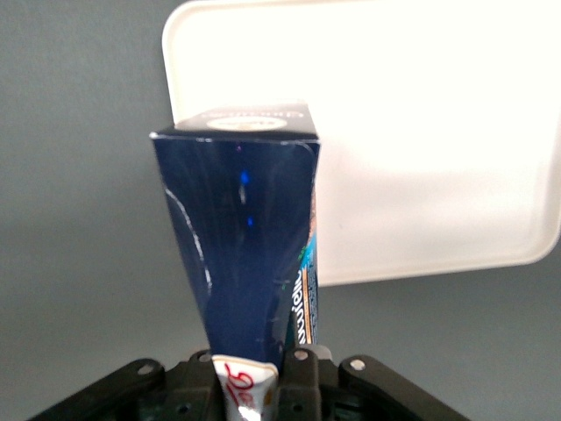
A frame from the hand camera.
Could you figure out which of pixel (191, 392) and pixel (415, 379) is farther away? Pixel (415, 379) sits farther back.
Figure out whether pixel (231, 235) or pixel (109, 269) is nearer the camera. Pixel (231, 235) is closer.
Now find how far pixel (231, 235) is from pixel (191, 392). It comes to 0.046 meters.
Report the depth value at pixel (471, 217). It's about 0.322 meters away.
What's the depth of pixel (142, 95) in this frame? Pixel (142, 95) sits about 0.272 meters away.
